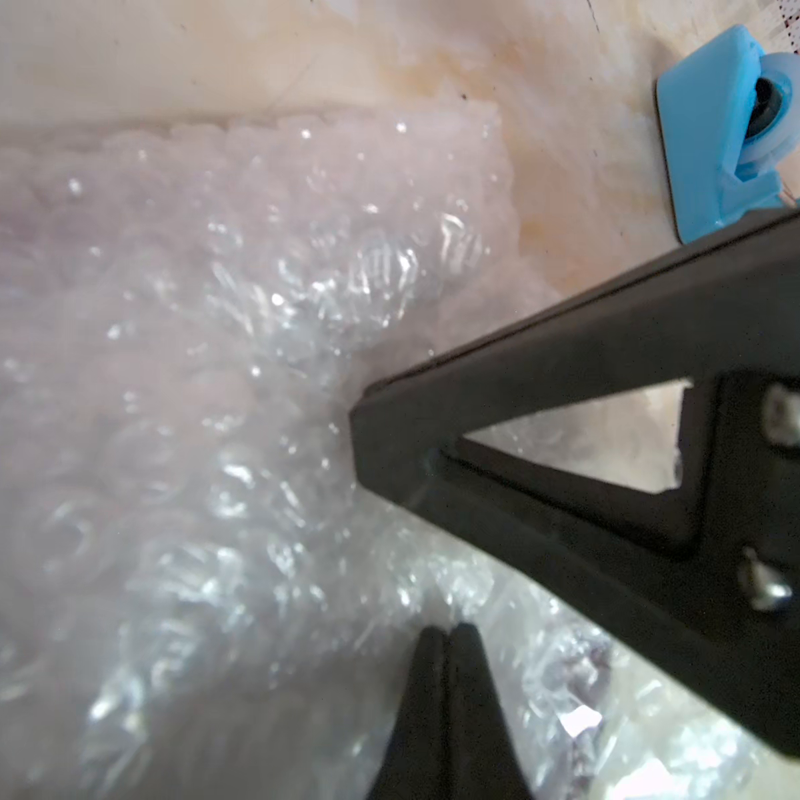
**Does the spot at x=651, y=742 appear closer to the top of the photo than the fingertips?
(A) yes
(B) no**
B

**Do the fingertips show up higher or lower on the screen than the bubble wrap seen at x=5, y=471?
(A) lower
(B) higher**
A

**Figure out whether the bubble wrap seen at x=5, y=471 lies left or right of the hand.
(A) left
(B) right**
A

